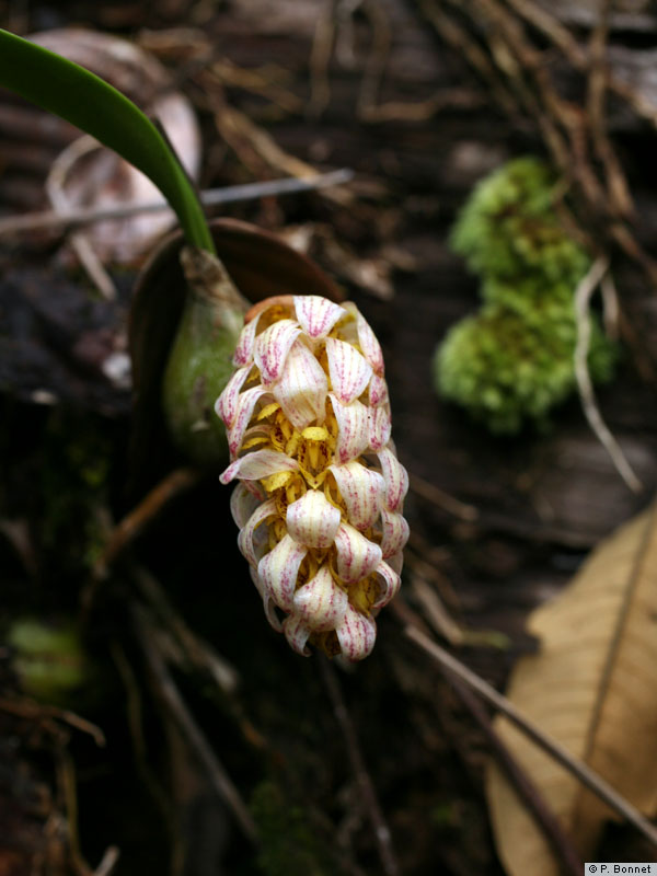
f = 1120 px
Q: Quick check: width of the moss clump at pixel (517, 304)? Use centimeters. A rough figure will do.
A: 2 cm
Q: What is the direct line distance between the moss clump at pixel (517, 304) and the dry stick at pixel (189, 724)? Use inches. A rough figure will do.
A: 3 in
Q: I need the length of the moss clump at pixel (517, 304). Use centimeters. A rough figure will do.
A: 4 cm
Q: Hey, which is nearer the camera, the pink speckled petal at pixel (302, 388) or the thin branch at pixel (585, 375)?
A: the pink speckled petal
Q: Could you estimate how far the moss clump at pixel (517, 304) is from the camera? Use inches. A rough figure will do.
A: 7 in
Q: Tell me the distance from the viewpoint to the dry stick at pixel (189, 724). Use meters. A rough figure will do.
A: 0.16 m
